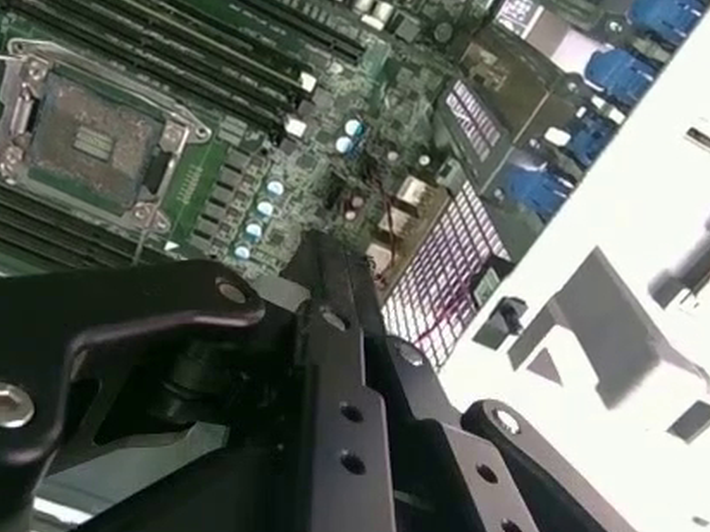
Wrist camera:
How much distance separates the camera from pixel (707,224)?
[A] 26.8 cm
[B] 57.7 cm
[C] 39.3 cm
[C]

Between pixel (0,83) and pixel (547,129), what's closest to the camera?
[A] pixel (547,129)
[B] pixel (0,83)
[A]

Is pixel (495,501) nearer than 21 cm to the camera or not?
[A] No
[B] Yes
[B]

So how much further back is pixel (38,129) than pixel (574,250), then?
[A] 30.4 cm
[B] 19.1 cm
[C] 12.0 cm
[C]

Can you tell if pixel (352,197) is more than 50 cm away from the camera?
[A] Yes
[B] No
[B]

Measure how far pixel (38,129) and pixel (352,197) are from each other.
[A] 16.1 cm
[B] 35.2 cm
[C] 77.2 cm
[A]

